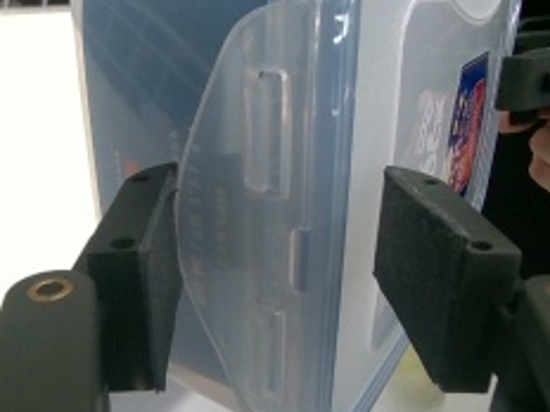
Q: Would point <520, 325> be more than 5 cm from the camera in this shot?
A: yes
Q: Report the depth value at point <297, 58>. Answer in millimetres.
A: 103 mm
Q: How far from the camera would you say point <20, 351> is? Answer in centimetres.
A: 6.1 cm
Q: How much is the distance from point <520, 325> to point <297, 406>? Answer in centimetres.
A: 8.8 cm
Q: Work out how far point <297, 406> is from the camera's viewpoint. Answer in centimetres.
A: 14.7 cm
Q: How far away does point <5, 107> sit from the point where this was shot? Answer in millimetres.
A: 510 mm
